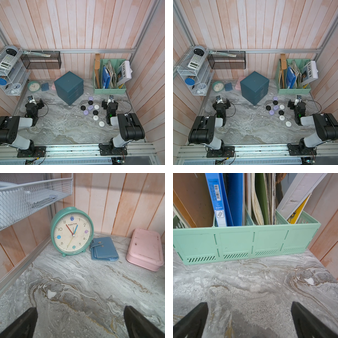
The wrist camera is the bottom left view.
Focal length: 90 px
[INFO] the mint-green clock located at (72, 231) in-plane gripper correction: 0.9 inches to the left / 1.2 inches up
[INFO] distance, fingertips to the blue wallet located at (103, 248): 9.1 inches
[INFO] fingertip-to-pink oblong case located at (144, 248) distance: 11.1 inches
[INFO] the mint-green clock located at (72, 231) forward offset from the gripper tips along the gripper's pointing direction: 7.9 inches
